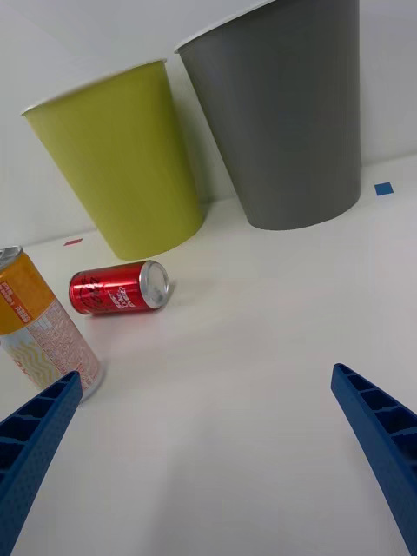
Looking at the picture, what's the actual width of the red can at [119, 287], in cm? About 5.3 centimetres
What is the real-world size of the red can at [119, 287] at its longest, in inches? About 4.5 inches
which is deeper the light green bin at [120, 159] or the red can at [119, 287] The light green bin
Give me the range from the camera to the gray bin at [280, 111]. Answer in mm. About 346 millimetres
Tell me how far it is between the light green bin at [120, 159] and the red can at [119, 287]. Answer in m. About 0.174 metres
